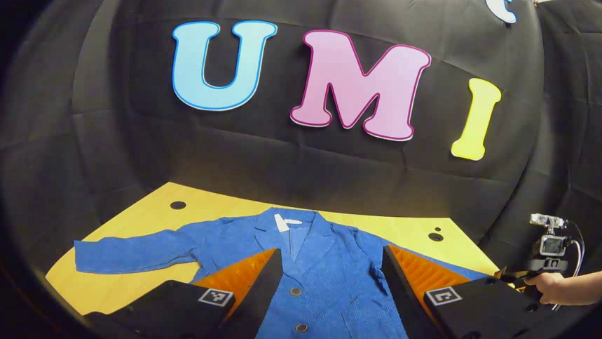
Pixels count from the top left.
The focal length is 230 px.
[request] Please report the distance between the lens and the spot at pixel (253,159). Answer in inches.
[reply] 24.8
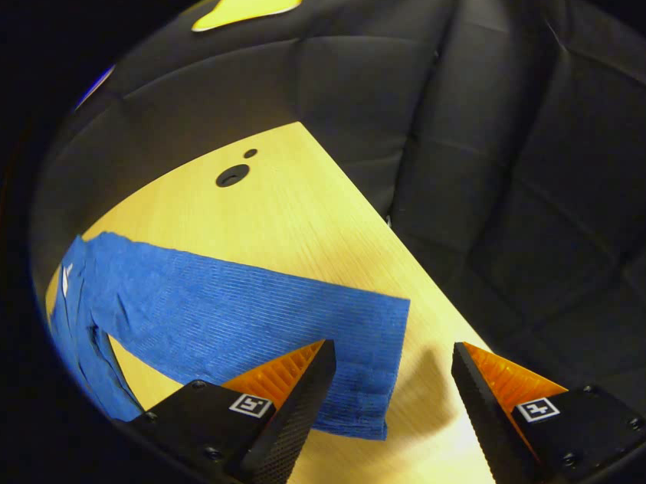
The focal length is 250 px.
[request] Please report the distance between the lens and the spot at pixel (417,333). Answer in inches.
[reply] 6.1
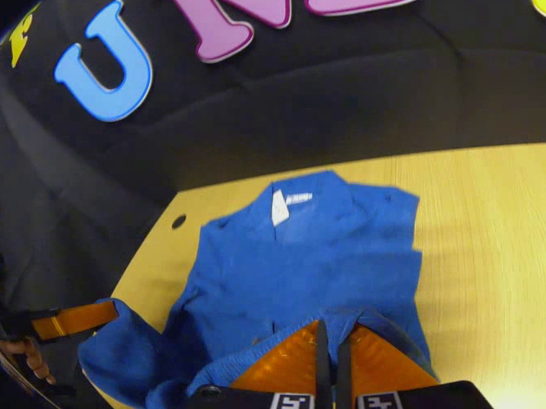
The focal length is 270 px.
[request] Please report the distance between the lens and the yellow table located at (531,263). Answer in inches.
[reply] 7.7
